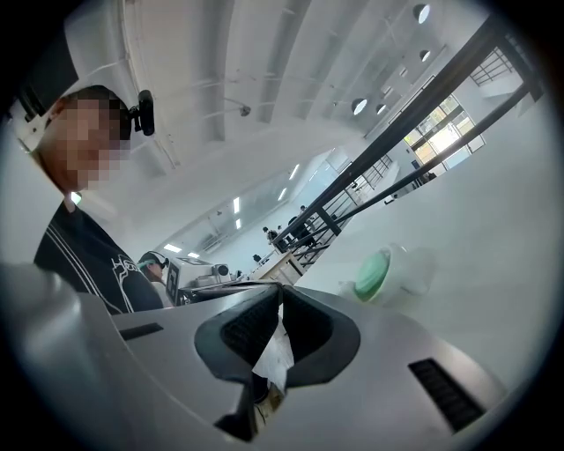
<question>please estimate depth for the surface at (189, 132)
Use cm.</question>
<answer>Around 233 centimetres</answer>
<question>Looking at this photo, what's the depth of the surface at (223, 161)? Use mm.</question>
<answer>Around 3131 millimetres</answer>
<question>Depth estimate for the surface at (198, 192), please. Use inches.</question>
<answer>Around 109 inches</answer>
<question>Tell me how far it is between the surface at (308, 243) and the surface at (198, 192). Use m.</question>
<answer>Around 3.43 metres</answer>
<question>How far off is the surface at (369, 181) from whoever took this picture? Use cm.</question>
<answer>Around 501 centimetres</answer>
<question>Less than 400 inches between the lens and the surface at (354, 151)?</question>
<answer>Yes</answer>
